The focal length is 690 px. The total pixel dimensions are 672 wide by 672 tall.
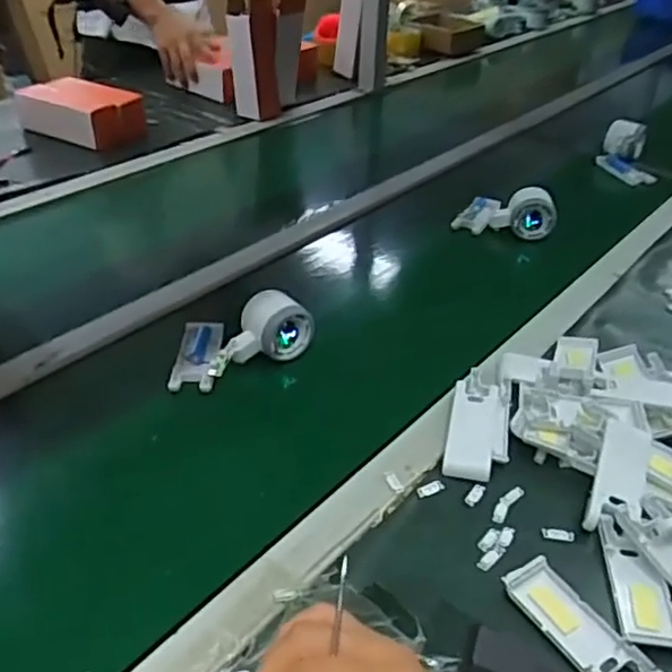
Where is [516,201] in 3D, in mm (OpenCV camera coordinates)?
(239, -178, 916)

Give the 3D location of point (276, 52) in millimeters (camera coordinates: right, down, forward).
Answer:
(-105, -503, 1225)

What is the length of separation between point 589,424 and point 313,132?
1050 millimetres

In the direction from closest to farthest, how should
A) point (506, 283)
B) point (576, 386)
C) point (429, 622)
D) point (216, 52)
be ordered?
point (429, 622), point (576, 386), point (506, 283), point (216, 52)

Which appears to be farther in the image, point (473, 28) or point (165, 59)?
point (473, 28)

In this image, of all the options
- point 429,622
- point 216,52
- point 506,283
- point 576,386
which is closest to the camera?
point 429,622

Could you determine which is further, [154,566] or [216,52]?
[216,52]

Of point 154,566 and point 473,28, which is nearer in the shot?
point 154,566

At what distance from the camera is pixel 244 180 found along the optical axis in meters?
1.358

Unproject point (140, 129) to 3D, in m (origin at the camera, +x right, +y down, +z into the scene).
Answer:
(-0.328, -0.347, 1.160)

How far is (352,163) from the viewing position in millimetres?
1501

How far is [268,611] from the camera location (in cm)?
46.3

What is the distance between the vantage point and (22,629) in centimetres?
52.5

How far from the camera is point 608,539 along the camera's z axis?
524 millimetres

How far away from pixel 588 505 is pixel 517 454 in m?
0.073

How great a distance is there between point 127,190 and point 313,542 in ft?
3.342

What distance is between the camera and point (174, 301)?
781 millimetres

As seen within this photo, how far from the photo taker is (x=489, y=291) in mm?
875

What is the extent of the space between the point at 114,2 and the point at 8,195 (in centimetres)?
56.8

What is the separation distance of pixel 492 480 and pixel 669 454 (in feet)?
0.477

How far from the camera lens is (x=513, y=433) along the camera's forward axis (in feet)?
1.968

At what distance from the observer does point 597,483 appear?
54.3 cm

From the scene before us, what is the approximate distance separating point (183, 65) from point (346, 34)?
0.352 m
